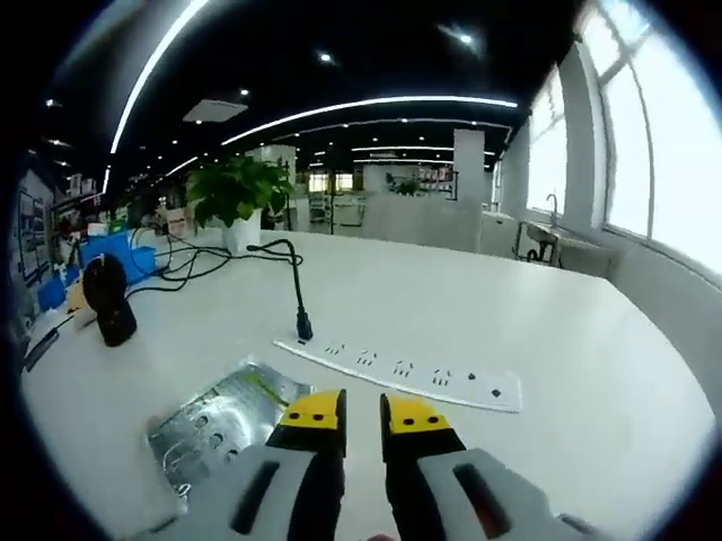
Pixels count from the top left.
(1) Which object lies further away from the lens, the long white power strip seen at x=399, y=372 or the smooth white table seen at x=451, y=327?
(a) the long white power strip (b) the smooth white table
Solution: b
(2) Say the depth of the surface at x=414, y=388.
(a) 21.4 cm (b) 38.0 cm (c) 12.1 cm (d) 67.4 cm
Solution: a
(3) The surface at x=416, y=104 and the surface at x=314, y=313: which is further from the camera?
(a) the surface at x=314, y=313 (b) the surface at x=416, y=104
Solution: b
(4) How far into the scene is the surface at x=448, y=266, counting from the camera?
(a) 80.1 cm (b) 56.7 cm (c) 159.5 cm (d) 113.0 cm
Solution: b
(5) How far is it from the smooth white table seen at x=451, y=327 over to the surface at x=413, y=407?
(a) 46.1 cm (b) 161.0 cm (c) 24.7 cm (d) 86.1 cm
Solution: c
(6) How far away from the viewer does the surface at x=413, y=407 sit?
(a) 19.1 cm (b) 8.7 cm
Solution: b
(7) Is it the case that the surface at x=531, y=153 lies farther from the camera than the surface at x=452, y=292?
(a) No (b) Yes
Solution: b
